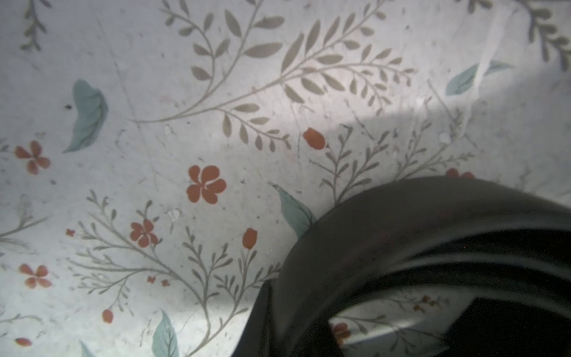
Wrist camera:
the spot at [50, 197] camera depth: 8.4cm
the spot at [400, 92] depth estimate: 7.5cm
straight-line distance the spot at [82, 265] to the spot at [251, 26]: 12.1cm
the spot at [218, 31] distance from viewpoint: 6.9cm
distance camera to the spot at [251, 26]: 6.9cm
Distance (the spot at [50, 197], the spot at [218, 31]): 9.5cm
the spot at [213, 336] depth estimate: 10.3cm
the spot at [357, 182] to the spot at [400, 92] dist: 3.5cm
